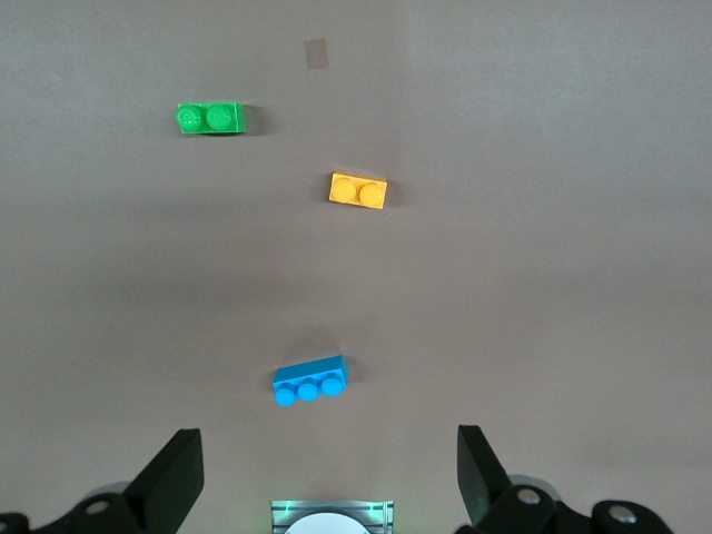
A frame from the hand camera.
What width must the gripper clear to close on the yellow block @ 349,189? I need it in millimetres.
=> roughly 31 millimetres
